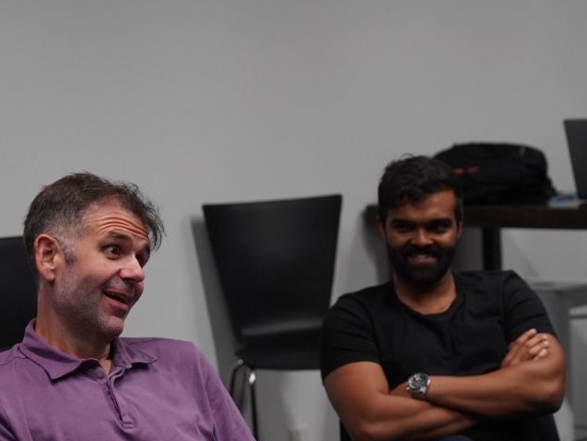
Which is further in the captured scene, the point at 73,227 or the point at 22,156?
the point at 22,156

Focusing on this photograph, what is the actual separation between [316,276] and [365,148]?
0.59 meters

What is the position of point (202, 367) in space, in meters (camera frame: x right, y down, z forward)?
(-0.16, 0.27, 2.60)

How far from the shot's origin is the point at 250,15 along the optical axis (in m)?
4.63

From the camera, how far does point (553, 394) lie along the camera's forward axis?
306 centimetres

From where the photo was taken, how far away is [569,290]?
5.15 m

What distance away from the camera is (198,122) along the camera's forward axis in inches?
177

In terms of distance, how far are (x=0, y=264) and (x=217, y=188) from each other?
37.0 inches

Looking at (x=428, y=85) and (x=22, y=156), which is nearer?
(x=22, y=156)

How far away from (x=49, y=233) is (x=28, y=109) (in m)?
1.62

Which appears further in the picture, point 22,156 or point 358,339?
point 22,156

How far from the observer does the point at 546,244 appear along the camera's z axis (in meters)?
5.55

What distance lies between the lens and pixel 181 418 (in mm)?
2497

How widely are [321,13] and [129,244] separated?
241cm

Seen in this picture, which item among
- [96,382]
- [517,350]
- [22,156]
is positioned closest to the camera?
[96,382]

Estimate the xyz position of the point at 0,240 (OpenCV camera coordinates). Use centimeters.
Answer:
(-76, 5, 379)

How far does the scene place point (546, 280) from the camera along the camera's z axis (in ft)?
17.8

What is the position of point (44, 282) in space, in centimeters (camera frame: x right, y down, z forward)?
(-43, 11, 252)

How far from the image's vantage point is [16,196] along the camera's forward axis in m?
4.07

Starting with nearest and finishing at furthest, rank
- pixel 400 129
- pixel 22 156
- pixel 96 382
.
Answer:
pixel 96 382 → pixel 22 156 → pixel 400 129

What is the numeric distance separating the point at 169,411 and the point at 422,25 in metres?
2.93

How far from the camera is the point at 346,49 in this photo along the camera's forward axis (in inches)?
193

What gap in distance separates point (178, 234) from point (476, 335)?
58.3 inches
